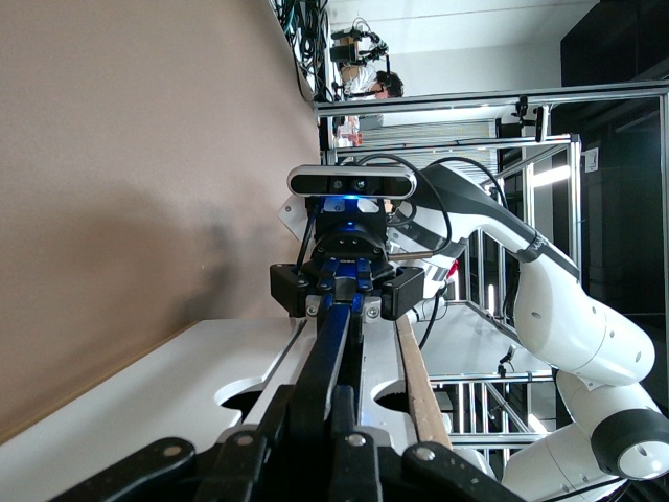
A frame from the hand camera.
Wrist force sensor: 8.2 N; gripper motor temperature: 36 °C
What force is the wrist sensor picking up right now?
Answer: The wrist force sensor reads 8.2 N.
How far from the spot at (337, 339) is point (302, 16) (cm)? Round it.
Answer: 106 centimetres
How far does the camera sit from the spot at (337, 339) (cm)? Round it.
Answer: 18 centimetres
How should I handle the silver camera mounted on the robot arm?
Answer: Gently, without touching its lenses.
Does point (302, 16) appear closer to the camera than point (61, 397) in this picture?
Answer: nope
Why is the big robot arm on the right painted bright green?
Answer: It's white with dark grey bands.
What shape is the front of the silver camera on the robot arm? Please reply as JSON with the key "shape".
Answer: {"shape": "elongated with rounded ends"}
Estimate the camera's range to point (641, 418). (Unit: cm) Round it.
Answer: 50 centimetres
